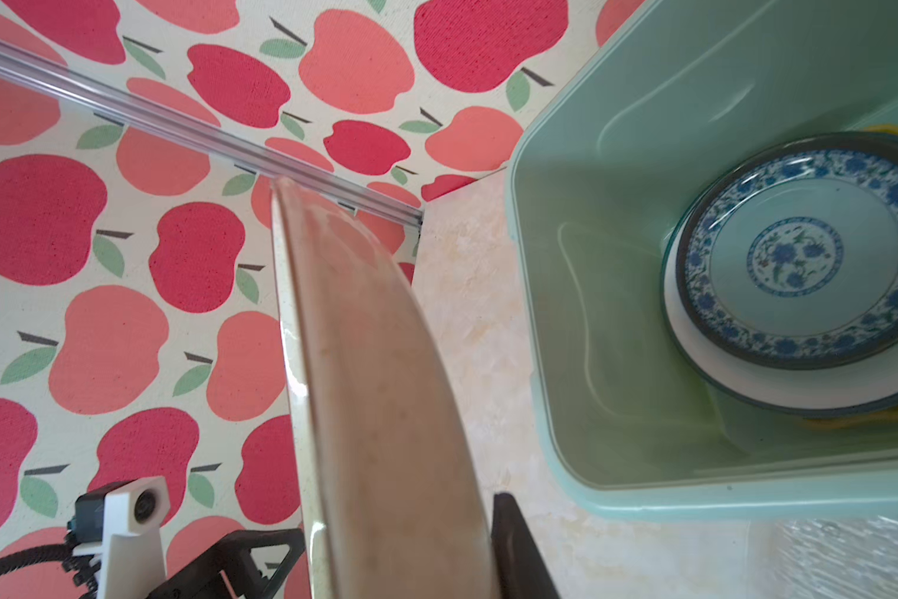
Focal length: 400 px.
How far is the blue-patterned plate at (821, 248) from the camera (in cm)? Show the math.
True span ≈ 14.7 cm
Edge pixels: (786, 144), (855, 360)
Span in the image = √((855 − 786)² + (360 − 144)²) = 227 px
Depth = focal length × true span / span in the image = 400 × 14.7 / 227 = 25.9 cm
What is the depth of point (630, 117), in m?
0.291
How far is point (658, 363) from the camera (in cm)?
31.2
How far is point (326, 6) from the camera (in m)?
0.430
